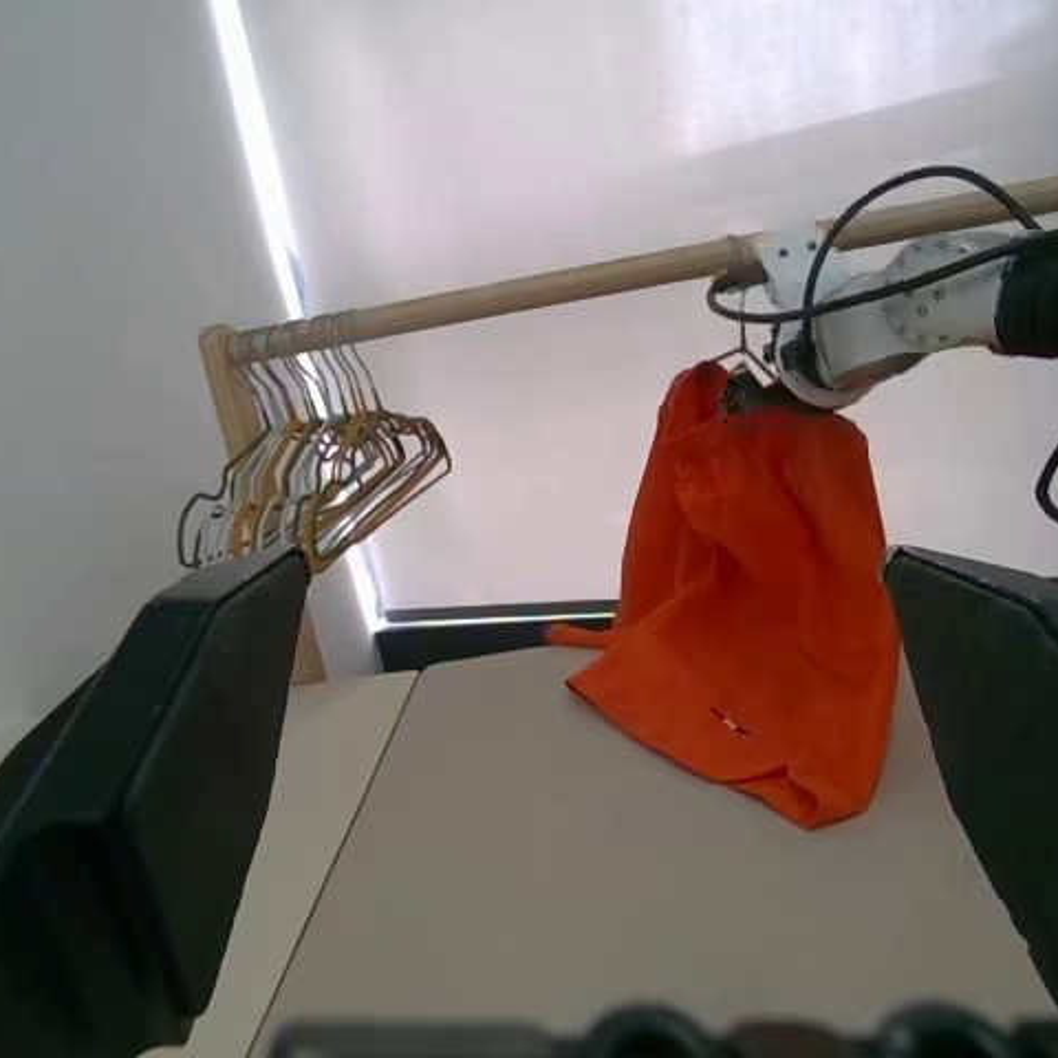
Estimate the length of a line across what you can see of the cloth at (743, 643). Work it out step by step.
True size ~ 24.3 cm
Edge pixels: (683, 765), (853, 426)
Size in pixels = sqrt((853 - 683)**2 + (765 - 426)**2) = 379 px
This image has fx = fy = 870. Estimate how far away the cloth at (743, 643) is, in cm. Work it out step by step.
Distance from the camera = focal length * true size / size in pixels = 870 * 24.3 / 379 = 55.8 cm
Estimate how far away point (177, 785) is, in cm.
6.8
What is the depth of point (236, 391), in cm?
76.9
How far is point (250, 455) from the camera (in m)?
0.761
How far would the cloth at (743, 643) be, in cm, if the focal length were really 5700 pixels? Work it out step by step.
Distance from the camera = focal length * true size / size in pixels = 5700 * 24.3 / 379 = 365.5 cm
